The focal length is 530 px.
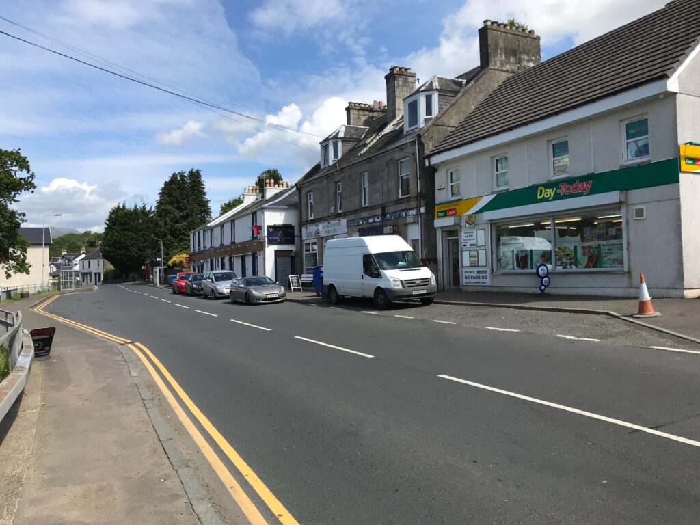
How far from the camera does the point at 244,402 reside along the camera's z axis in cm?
695

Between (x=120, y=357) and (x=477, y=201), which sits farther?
(x=477, y=201)

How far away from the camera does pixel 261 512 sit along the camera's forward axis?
3.92 meters

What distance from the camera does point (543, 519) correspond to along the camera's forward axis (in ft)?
11.7

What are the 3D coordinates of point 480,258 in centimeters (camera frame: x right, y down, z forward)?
(502, -17, 2023)

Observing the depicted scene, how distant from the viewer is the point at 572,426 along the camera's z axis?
531 centimetres

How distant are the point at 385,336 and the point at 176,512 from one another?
8063 mm

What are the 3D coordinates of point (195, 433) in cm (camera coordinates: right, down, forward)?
(-169, 188, 579)

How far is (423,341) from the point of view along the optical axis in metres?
10.8

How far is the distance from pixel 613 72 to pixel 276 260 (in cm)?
2561

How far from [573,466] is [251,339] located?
907 cm

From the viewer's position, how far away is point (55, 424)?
6.16 metres

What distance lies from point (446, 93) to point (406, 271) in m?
11.1

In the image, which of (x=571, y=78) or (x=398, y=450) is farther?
(x=571, y=78)

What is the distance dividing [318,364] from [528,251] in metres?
11.7

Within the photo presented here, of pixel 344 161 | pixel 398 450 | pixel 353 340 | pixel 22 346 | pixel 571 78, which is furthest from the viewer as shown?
pixel 344 161

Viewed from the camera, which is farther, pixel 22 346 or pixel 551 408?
pixel 22 346

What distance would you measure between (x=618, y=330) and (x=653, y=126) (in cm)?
654

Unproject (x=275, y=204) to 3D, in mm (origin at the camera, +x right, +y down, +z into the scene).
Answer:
(-5350, -4178, 37688)

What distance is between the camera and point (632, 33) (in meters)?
17.5

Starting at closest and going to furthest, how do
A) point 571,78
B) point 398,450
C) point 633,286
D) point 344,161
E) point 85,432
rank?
point 398,450
point 85,432
point 633,286
point 571,78
point 344,161

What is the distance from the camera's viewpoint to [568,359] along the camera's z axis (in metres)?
8.36

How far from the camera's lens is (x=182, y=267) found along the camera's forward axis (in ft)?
227
